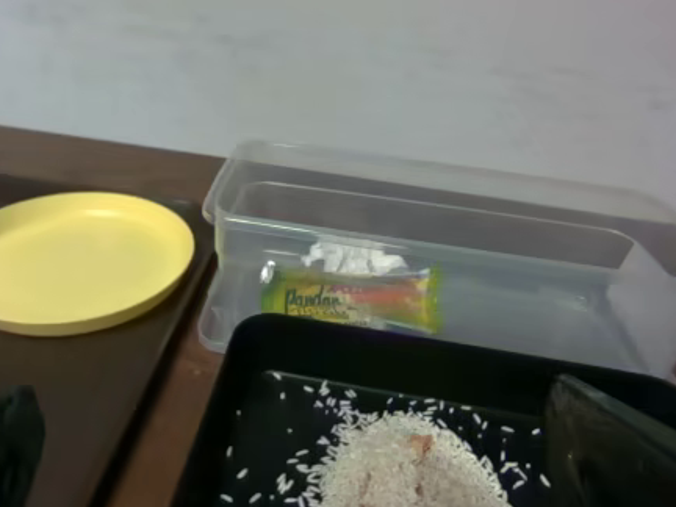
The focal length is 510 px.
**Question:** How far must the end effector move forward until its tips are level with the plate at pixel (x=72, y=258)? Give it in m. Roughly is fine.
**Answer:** 0.29 m along the approach axis.

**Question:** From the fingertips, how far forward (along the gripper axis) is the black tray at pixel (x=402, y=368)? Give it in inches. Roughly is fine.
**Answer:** Close to 7 in.

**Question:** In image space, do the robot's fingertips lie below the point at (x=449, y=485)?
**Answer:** No.

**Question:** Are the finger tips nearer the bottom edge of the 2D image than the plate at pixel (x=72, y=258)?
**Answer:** Yes.

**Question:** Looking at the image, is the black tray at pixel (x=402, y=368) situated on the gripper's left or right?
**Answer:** Right.

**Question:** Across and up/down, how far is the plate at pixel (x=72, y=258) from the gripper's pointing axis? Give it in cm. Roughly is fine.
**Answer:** Move 17 cm left and 11 cm down.

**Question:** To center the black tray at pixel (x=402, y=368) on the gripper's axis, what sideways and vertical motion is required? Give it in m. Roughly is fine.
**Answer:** Move 0.07 m right and 0.13 m down.

